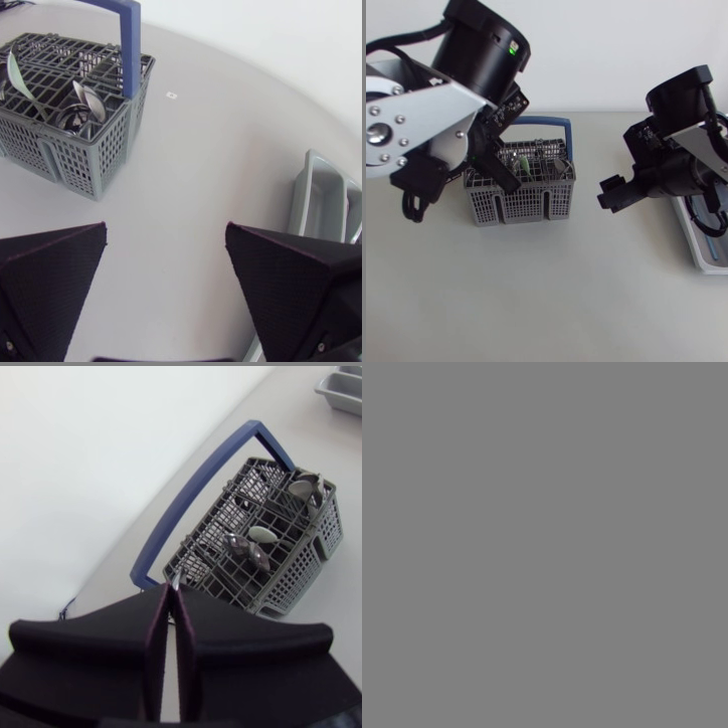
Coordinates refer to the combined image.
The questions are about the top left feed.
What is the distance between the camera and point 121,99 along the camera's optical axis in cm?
19.6

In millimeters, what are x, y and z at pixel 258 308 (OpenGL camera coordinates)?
(31, -50, -76)

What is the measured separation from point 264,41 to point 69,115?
53.2 cm

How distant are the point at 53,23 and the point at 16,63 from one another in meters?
0.514

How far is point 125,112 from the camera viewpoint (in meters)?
0.194

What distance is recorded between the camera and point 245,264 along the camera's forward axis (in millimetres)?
89

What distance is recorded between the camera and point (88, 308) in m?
0.203

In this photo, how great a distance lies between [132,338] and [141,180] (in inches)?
7.66

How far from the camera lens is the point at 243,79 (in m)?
0.486

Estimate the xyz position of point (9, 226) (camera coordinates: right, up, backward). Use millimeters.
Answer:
(-206, -59, -216)

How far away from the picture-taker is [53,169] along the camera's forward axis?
0.231 m

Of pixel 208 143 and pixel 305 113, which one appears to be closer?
pixel 208 143

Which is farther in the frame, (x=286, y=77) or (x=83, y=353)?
(x=286, y=77)

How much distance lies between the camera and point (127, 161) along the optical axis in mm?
299

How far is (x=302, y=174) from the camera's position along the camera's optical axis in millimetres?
333

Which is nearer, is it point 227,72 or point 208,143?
point 208,143

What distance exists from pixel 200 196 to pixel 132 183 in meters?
0.091
